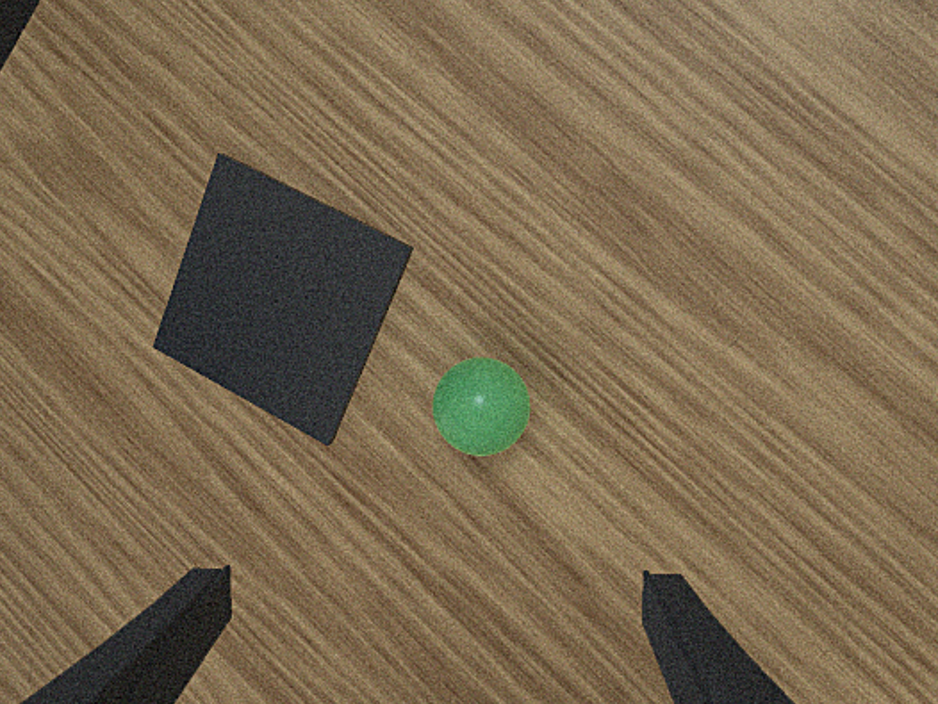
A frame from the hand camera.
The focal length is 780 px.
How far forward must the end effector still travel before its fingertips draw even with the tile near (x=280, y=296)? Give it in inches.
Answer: 8.8 in in the pointing direction.
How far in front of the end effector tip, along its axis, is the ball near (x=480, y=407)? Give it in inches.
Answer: About 6.4 in along the axis.
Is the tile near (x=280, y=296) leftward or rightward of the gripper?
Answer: Hmm, left.
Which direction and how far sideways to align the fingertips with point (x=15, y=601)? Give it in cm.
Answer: 26.8 cm to the left.
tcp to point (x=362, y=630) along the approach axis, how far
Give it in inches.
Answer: Approx. 9.0 in.
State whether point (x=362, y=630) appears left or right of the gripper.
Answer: Confirmed: left.
